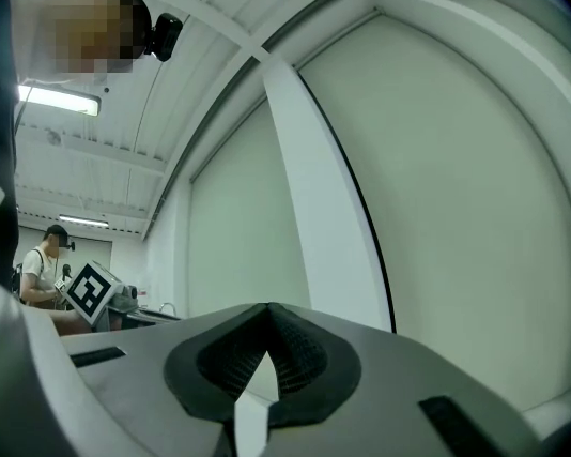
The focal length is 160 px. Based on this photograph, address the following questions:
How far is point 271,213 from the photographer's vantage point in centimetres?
91.0

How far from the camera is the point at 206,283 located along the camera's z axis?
4.175 ft

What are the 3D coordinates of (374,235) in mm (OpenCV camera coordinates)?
(328, 28, 563)

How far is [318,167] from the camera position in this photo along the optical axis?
0.568 metres

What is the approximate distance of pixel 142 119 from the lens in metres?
1.197

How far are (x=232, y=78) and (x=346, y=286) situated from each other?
5.780ft

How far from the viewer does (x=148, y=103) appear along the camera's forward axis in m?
1.064

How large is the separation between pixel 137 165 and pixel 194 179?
2.808 feet

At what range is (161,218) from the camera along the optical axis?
2.363 m

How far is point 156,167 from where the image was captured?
1796mm

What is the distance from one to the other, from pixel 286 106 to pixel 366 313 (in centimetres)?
94.2

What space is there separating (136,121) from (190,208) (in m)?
1.267

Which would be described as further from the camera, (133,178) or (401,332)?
(133,178)

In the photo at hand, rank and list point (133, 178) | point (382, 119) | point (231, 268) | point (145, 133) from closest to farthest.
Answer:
1. point (382, 119)
2. point (231, 268)
3. point (145, 133)
4. point (133, 178)

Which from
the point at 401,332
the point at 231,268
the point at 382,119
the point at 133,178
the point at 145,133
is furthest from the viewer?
the point at 133,178

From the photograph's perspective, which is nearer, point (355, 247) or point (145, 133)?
point (355, 247)

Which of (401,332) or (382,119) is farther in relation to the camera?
(382,119)

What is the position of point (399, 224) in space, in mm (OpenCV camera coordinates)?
(399, -14, 514)

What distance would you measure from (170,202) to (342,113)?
239.7cm

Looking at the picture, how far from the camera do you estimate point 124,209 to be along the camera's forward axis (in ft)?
8.805

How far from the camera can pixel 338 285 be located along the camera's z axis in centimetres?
46.8

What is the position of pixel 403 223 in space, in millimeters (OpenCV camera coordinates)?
(411, -18, 505)

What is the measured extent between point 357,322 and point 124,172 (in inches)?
132.11
